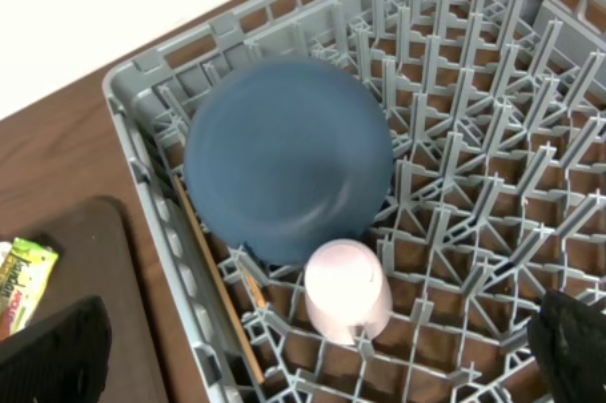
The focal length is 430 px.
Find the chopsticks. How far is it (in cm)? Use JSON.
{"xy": [219, 285], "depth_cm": 41.5}
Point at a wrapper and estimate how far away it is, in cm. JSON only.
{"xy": [19, 281], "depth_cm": 44.2}
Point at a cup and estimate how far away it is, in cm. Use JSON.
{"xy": [348, 285], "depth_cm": 30.7}
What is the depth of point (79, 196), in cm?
51.5
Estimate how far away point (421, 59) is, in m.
0.520
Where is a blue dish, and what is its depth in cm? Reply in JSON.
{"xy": [288, 156], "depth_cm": 36.1}
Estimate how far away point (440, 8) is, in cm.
54.5
